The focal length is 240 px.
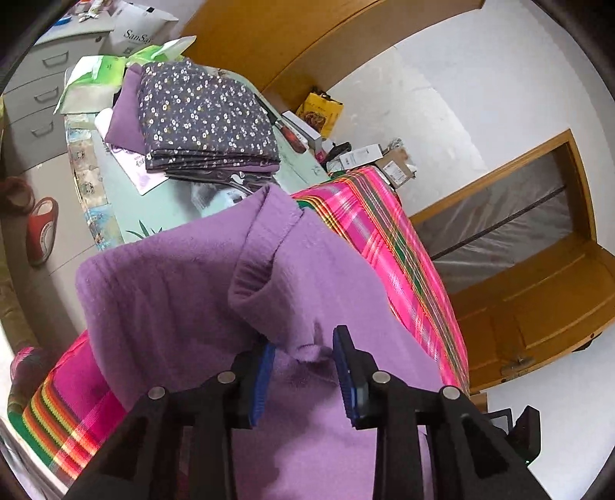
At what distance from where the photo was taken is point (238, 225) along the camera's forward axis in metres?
0.143

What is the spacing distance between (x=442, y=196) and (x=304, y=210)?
1.390 meters

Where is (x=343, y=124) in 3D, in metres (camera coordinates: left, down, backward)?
(-0.235, -0.885, -1.232)

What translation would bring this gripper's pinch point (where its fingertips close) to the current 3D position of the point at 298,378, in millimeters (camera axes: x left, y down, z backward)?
(4, 29, 1)

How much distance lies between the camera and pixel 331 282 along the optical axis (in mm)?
159

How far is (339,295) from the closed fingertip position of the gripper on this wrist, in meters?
0.041

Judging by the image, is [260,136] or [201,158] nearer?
[201,158]

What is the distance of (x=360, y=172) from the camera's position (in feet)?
1.516

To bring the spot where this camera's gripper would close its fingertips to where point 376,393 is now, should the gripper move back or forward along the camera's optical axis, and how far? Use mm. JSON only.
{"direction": "back", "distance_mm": 59}

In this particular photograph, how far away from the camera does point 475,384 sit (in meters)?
0.850

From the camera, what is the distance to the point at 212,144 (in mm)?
265

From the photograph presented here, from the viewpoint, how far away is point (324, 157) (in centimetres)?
133.1

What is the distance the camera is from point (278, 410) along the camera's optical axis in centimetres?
11.4

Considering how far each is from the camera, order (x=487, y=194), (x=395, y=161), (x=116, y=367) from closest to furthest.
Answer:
(x=116, y=367) → (x=395, y=161) → (x=487, y=194)

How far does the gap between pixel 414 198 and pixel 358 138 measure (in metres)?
0.498

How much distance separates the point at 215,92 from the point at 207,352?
1.219 ft

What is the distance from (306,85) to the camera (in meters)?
0.947

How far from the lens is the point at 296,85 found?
2.927 feet

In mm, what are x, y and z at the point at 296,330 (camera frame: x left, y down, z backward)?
(5, 30, -116)

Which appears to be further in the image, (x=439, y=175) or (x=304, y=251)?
(x=439, y=175)

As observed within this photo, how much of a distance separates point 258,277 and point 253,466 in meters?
0.103

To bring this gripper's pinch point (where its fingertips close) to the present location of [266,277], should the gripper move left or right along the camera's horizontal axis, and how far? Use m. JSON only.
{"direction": "left", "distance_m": 0.020}

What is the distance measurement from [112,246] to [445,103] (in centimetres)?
154.5

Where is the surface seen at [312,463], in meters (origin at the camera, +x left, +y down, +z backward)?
(-0.005, 0.119, -0.109)

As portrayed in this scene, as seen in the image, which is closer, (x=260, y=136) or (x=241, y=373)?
(x=241, y=373)

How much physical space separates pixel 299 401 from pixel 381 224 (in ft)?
1.126

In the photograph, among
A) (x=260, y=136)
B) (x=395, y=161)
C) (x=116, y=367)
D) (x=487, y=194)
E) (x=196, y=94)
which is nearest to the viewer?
(x=116, y=367)
